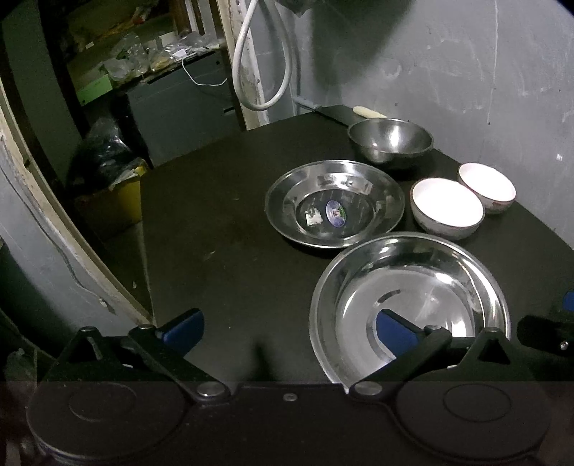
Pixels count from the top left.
Q1. distance camera the black table at <222, 229>
a. 31.6 centimetres
b. 45.2 centimetres
A1. a.

Q2. Estimate depth: the steel bowl at <389, 142>.
a. 36.8 centimetres
b. 68.2 centimetres
A2. a.

Q3. Depth to the white hose at <236, 67>, please.
a. 51.5 centimetres
b. 91.4 centimetres
A3. a.

Q4. What is the depth value of the large steel plate at <409, 298>?
a. 14.8 centimetres
b. 21.0 centimetres
c. 10.5 centimetres
d. 7.4 centimetres
A4. b.

Q5. camera to the smaller steel plate at <334, 203> distance pls
a. 59.2 centimetres
b. 17.2 centimetres
c. 31.9 centimetres
A5. c.

Q6. distance camera the yellow box at <118, 201>
a. 99.4 centimetres
b. 141.0 centimetres
A6. b.

Q7. Checking: how far is the point at <117, 332> from my camera right now?
a. 145.4 centimetres
b. 96.0 centimetres
A7. b.

Q8. Which is the more faraway one, the point at <173, 210> or the point at <183, 436>?
a. the point at <183, 436>
b. the point at <173, 210>
A8. b.

